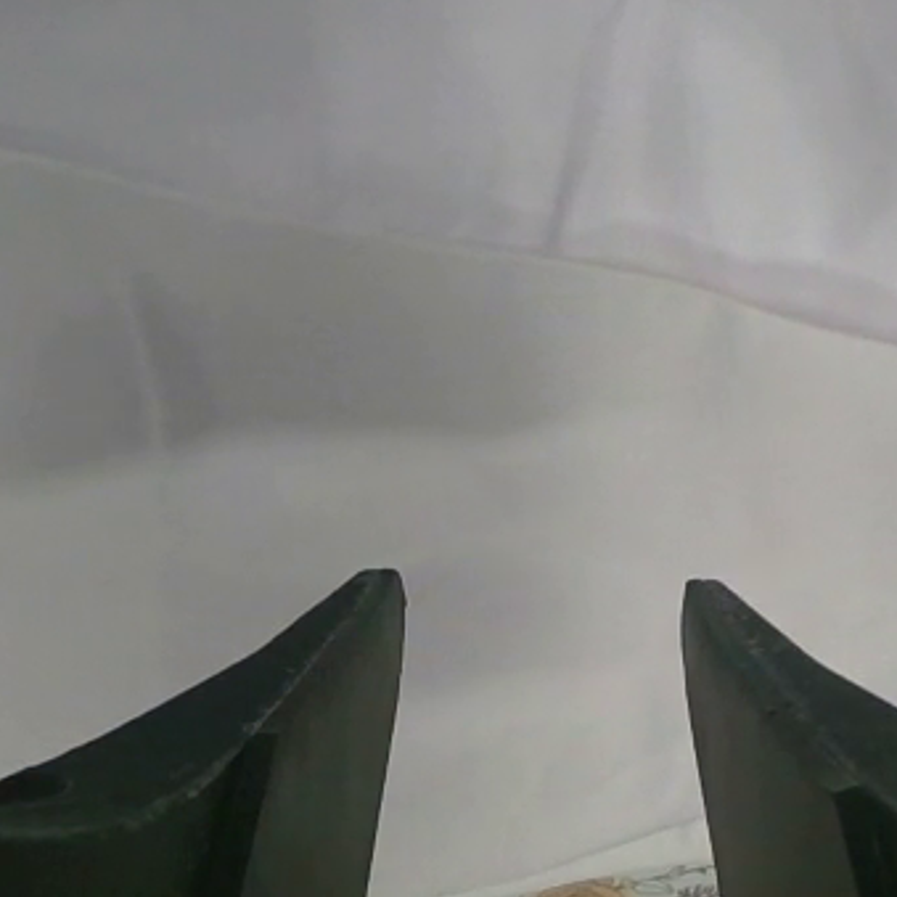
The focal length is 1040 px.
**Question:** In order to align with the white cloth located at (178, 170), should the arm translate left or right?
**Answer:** Left

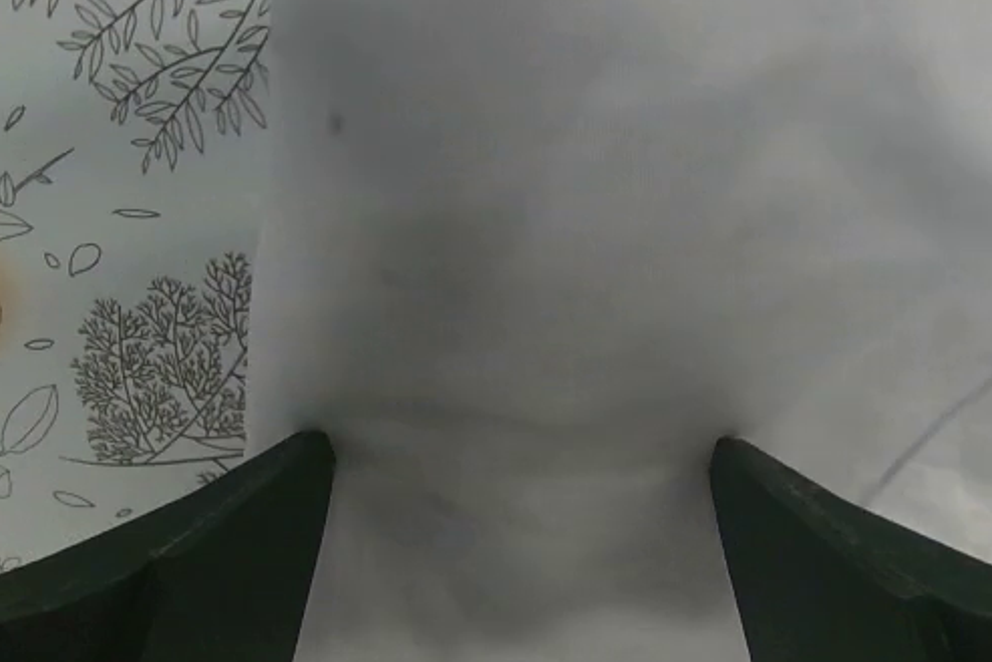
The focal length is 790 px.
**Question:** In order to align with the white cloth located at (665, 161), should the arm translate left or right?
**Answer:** Right

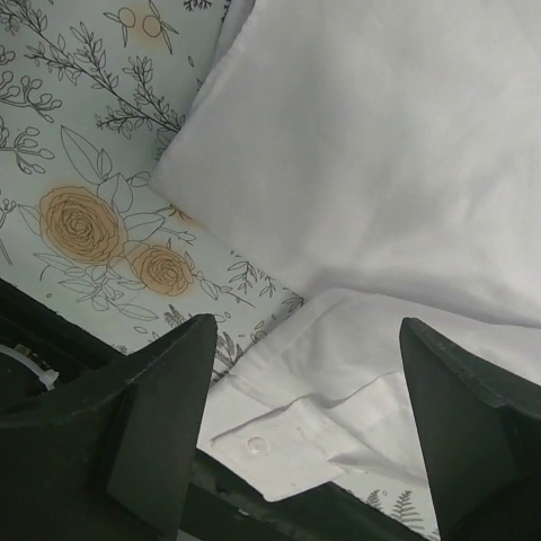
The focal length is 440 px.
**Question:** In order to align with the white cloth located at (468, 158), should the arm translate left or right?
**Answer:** Right

